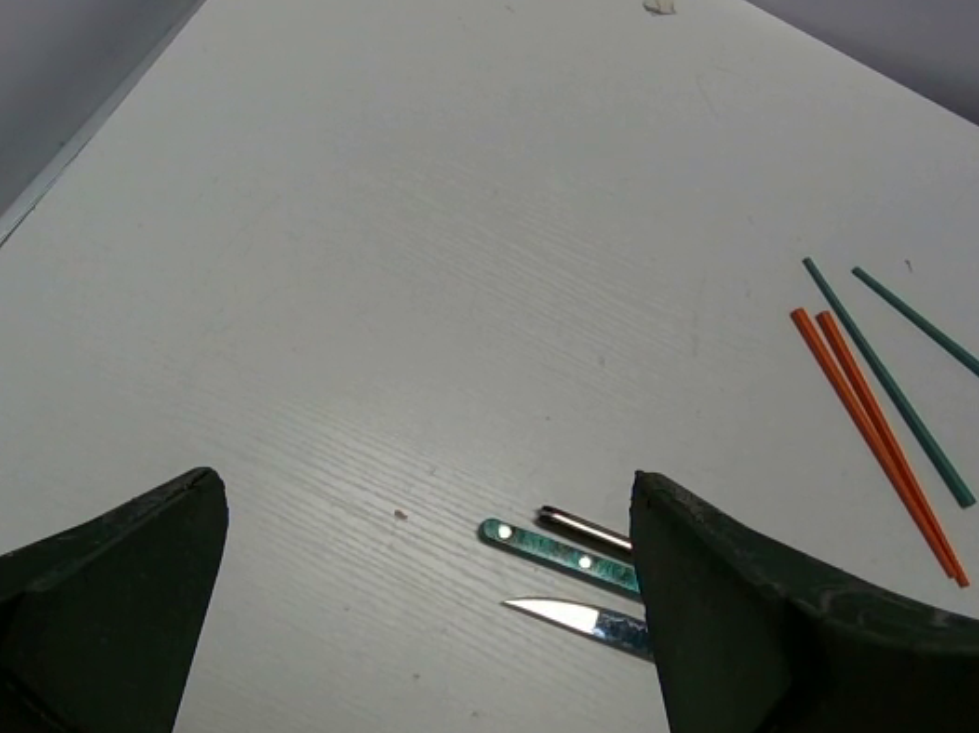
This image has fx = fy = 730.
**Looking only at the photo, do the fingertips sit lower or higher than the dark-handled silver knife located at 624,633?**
higher

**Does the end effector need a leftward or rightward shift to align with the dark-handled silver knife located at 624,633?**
right

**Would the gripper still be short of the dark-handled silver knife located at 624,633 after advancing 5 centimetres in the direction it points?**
yes

